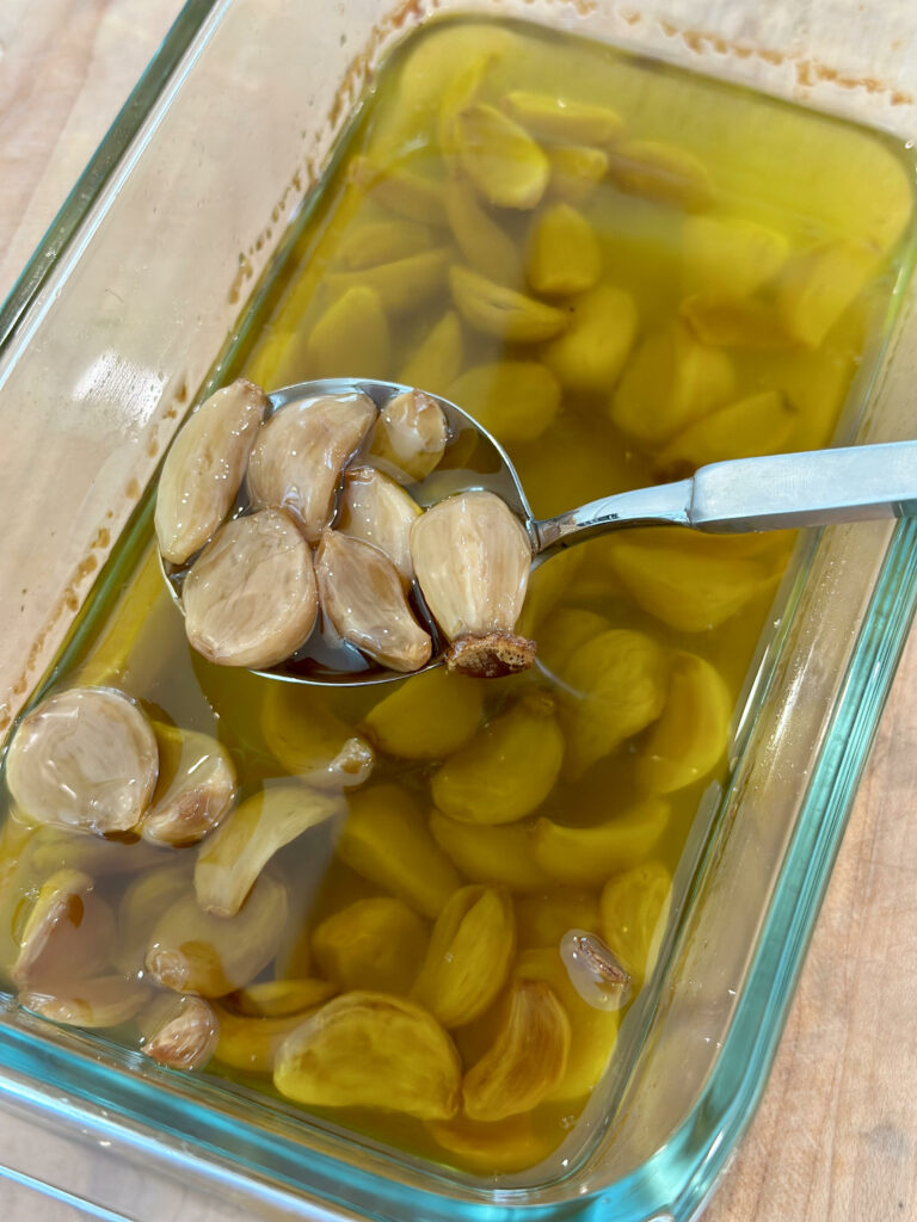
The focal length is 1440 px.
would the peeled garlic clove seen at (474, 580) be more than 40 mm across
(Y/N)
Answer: N
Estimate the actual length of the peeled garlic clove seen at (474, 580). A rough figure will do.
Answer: 28 mm
